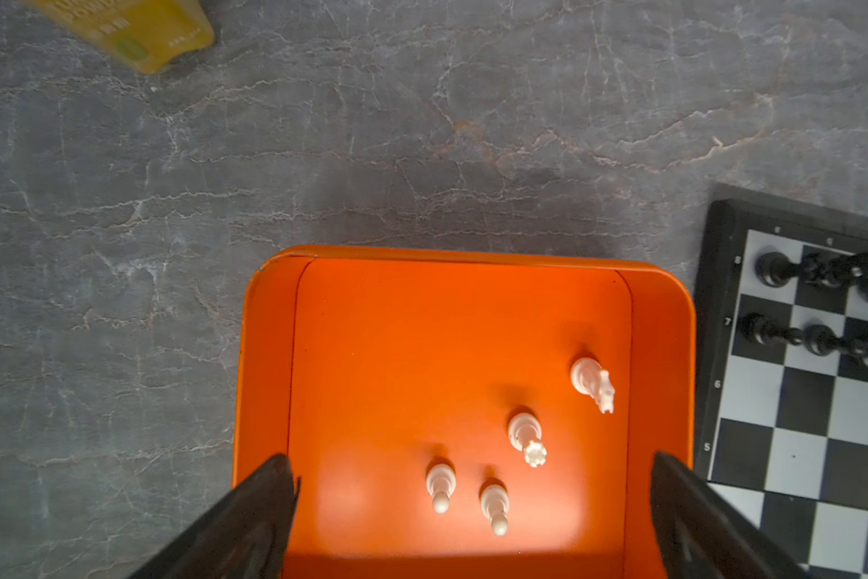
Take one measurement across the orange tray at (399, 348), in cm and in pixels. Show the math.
Actual size ≈ 18.3 cm
Edge pixels: (236, 414), (691, 430)
Size in the image = sqrt((691 - 236)^2 + (430 - 414)^2) = 455 px
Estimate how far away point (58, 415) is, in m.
0.194
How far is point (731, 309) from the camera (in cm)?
20.6
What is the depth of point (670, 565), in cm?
8.4
